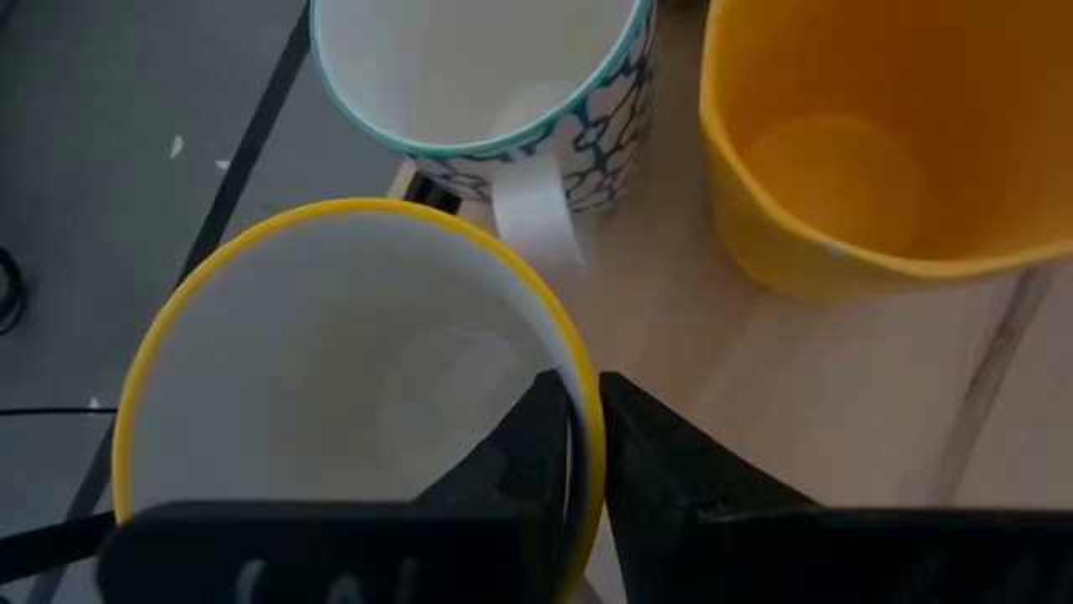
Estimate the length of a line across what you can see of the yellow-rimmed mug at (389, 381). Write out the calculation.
Actual size ≈ 8.4 cm
Edges: (143, 342), (600, 416)
Apparent size = √((600 - 143)² + (416 - 342)²) = 463 px
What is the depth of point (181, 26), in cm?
149.7
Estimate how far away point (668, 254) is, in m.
0.204
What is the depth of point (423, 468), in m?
0.148
